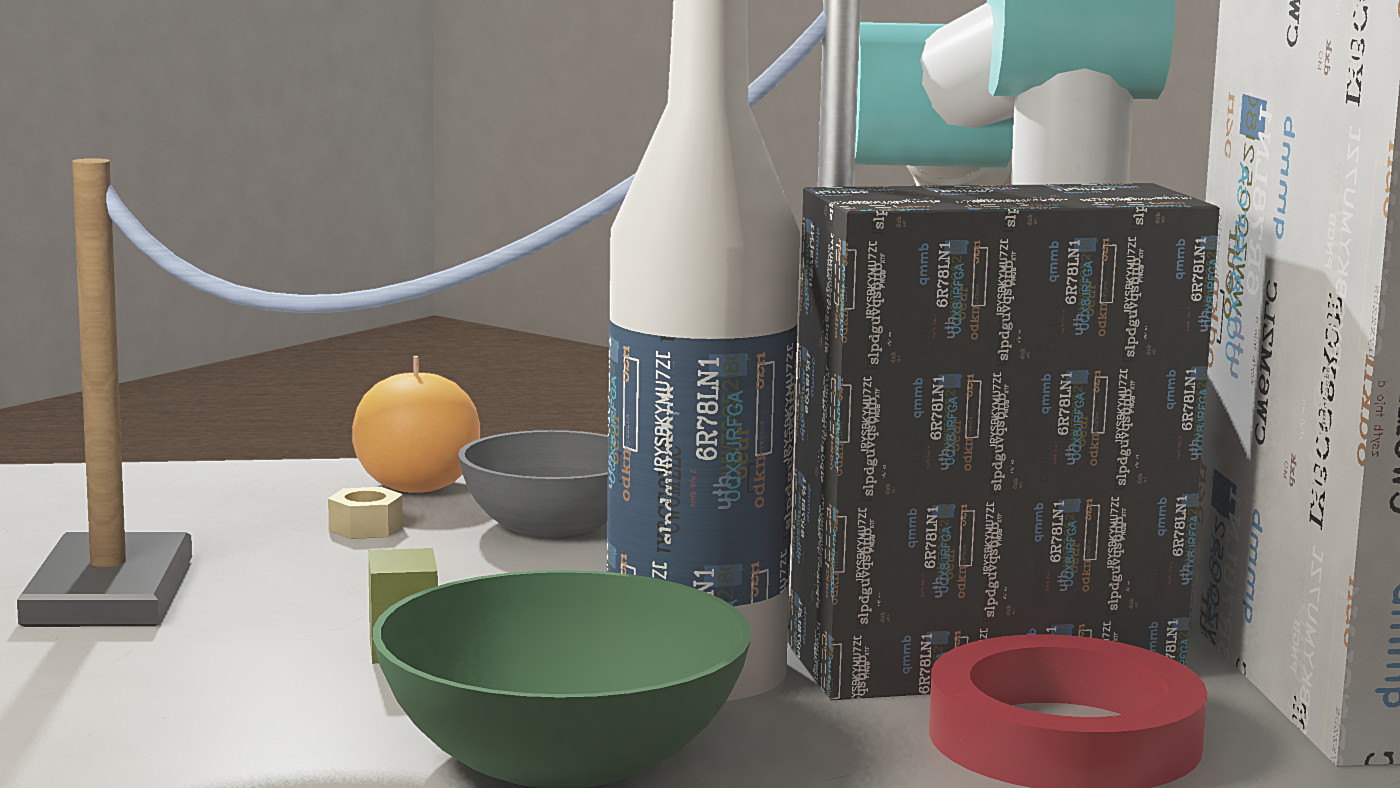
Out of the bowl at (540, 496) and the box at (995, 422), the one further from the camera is the bowl.
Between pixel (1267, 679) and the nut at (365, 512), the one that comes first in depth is pixel (1267, 679).
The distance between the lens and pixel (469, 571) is 1072 millimeters.
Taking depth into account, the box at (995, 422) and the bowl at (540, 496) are 275 millimeters apart.
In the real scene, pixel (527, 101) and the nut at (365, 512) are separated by 4219 millimeters, point to point.
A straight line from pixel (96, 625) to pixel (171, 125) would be 3974 millimeters long.
